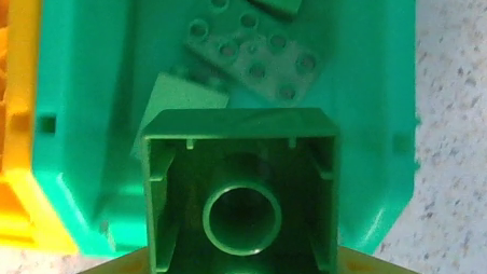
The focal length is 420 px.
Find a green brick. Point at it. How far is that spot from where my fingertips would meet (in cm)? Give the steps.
Where the fingertips would meet: pixel (244, 269), depth ≈ 9.3 cm
Green brick: pixel (240, 182), depth ≈ 6.9 cm
Ahead = object depth - fingertip depth = 6.9 - 9.3 = -2.4 cm
Right of the fingertips ≈ -0.1 cm
Down from the fingertips ≈ -2.3 cm
Straight-line distance = √(ahead² + right² + down²) = √((-2.4)² + (-0.1)² + (-2.3)²) = 3.3 cm
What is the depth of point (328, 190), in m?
0.069
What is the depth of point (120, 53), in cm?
18.5
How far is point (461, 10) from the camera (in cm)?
21.0
